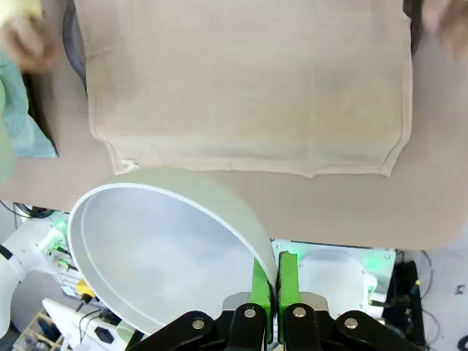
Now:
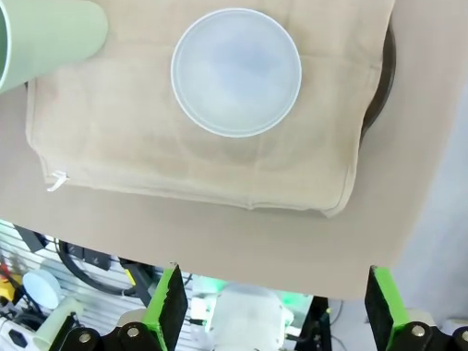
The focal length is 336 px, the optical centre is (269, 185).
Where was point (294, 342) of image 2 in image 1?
[379, 308]
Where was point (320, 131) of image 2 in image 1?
[368, 69]
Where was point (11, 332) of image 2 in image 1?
[97, 329]
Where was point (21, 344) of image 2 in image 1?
[108, 341]
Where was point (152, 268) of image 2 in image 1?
hidden
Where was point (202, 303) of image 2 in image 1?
hidden
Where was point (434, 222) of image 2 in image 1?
out of view
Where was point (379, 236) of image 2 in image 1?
[449, 174]
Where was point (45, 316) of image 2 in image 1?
hidden
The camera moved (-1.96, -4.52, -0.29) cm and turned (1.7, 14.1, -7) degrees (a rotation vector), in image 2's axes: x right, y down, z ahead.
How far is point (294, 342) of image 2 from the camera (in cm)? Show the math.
In image 1: (379, 308)
Lens distortion: too large to triangulate
Estimated depth ≈ 67.1 cm
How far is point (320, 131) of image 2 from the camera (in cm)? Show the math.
In image 1: (368, 69)
Lens distortion: too large to triangulate
Estimated depth ≈ 34.7 cm
